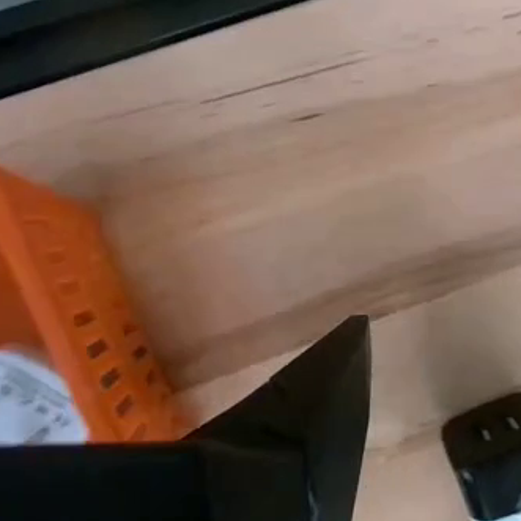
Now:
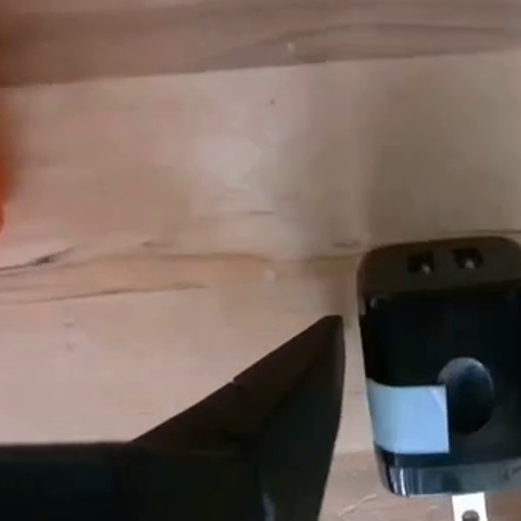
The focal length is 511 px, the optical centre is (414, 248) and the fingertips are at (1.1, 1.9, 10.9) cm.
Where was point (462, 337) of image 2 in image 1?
out of view
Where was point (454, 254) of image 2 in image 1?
[499, 419]
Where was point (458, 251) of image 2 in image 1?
[500, 416]
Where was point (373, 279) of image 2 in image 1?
[461, 452]
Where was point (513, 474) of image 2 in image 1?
out of view
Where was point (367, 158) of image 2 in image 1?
[426, 364]
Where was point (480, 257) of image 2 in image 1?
[519, 416]
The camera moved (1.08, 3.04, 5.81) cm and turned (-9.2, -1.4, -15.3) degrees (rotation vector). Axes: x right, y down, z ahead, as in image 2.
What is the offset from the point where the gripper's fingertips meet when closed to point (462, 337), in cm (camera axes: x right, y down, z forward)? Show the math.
Match in image 1: out of view, so can't triangulate
Depth by eye ≈ 8.5 cm
Right of the camera = (x - centre x) × depth / focal length = (462 - 414) × 8.5 / 511 = 0.8 cm
Down from the camera = (y - centre y) × depth / focal length = (337 - 248) × 8.5 / 511 = 1.5 cm
From the fingertips = (right, down, depth) - fingertips = (0.8, 1.5, 8.5) - (1.1, 1.9, 10.9) = (-0.3, -0.4, -2.4) cm
Would the fingertips close on that exact spot? maybe
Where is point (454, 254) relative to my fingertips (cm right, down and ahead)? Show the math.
Match in image 1: (499, 419)
Lens distortion: small
Without the rotation = (499, 419) rotated by (9.2, 1.4, 15.3) degrees = (472, 350)
Parallax in y = 350 - 254 = 96 px
Pixels from centre = 350 - 248 = 102 px
Depth = (focal length × move down - pixels from centre × move ahead) / parallax = (511 × 3.04 - 102 × 5.81) / 96 = (1553.44 - 592.62) / 96 = 960.82 / 96 = 10.0 cm
Right of the camera = (x - centre x) × depth / focal length = (454 - 414) × 10.0 / 511 = 0.8 cm
Down from the camera = (y - centre y) × depth / focal length = (254 - 248) × 10.0 / 511 = 0.1 cm
From the fingertips = (right, down, depth) - fingertips = (0.8, 0.1, 10.0) - (1.1, 1.9, 10.9) = (-0.3, -1.8, -0.9) cm
Would the fingertips close on that exact spot? no
